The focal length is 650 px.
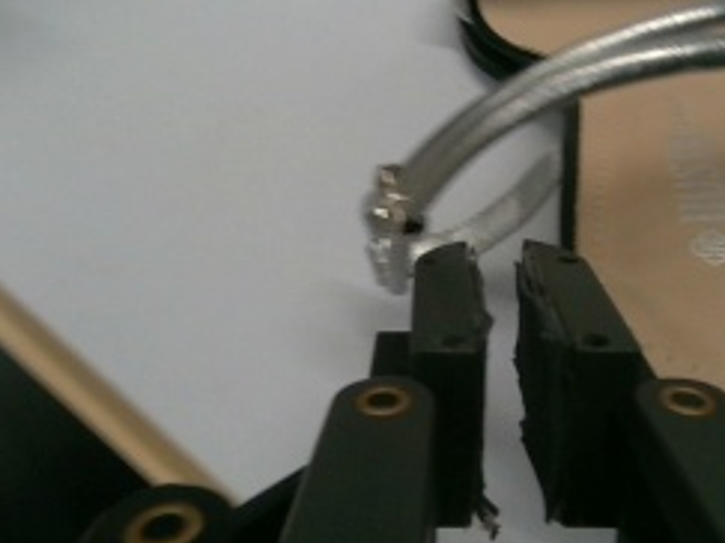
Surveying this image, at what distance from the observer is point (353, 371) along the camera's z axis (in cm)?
17.1

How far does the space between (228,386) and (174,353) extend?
0.02m

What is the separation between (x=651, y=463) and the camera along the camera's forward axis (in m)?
0.06

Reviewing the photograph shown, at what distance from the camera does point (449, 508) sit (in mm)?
78

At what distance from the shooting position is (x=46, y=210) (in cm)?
23.8

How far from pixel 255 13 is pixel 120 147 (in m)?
0.09

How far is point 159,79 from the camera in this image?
0.886 ft

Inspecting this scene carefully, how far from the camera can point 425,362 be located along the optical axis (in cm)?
7.7

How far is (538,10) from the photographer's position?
208 millimetres

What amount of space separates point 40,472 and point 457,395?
0.459ft

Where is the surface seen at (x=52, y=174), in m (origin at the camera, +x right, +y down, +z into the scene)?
(-0.112, -0.035, 0.250)

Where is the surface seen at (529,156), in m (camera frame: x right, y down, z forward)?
(0.053, -0.036, 0.198)

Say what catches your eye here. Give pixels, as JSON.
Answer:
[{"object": "shiny silver ankle strap", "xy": [645, 58]}]

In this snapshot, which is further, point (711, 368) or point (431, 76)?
point (431, 76)

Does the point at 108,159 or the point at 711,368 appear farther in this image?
the point at 108,159

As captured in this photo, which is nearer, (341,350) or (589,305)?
(589,305)

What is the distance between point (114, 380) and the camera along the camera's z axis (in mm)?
188

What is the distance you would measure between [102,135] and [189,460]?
14.3 centimetres
